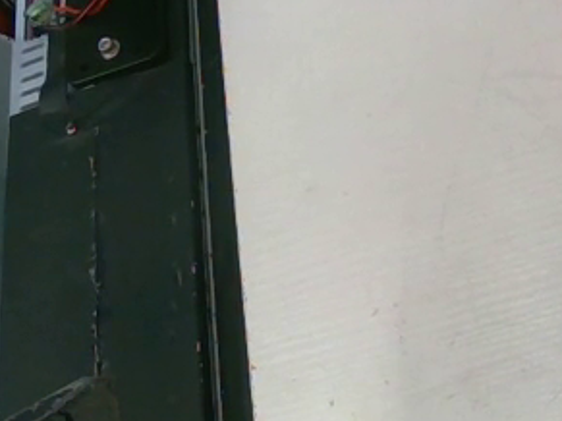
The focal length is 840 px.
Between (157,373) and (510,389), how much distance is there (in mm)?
186

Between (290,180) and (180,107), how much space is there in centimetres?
9.3

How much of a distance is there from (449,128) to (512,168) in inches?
1.67

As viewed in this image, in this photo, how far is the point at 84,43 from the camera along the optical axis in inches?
21.84

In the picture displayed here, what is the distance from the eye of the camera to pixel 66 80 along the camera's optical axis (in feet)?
1.817

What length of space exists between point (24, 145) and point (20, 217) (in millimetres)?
50

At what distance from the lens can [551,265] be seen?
14.99 inches

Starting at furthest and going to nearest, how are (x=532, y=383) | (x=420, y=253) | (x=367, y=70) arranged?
(x=367, y=70) > (x=420, y=253) > (x=532, y=383)

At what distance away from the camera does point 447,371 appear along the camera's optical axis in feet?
1.246

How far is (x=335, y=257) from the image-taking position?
42.8cm

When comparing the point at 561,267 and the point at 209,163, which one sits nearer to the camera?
the point at 561,267

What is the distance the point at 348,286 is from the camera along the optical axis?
41.8cm

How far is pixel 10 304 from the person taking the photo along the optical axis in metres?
0.501

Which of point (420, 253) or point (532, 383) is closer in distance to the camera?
point (532, 383)

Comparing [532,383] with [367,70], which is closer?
[532,383]

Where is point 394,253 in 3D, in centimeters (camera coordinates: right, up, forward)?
(5.8, -2.2, 41.5)

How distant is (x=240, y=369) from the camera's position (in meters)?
0.425

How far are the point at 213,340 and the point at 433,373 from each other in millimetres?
121

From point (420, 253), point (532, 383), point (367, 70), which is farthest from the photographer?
point (367, 70)

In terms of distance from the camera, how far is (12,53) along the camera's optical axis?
58.7cm

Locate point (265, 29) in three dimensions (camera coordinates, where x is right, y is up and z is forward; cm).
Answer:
(-0.7, 10.5, 50.8)

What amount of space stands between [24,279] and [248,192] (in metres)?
0.147

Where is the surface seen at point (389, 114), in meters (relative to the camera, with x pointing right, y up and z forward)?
(0.059, 0.050, 0.450)
